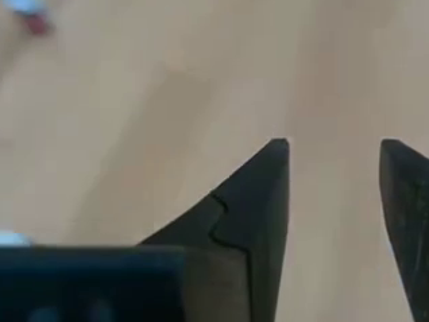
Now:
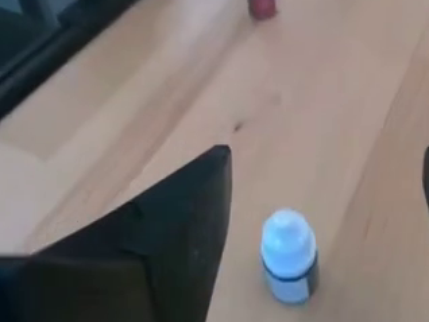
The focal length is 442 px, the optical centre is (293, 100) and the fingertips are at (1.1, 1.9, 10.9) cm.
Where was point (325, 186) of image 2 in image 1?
[56, 204]
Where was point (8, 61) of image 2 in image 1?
out of view
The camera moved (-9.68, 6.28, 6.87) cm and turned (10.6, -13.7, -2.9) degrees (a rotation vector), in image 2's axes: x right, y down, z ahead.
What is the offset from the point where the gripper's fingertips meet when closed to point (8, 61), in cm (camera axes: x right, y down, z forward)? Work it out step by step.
Same point in image 1: out of view, so can't triangulate
Estimated depth ~ 24.2 cm
Right of the camera = (x - centre x) * depth / focal length = (8 - 293) * 24.2 / 442 = -15.6 cm
Down from the camera = (y - centre y) * depth / focal length = (61 - 100) * 24.2 / 442 = -2.1 cm
From the fingertips = (right, down, depth) - fingertips = (-15.6, -2.1, 24.2) - (1.1, 1.9, 10.9) = (-16.7, -4.0, 13.3) cm
Between the fingers? no
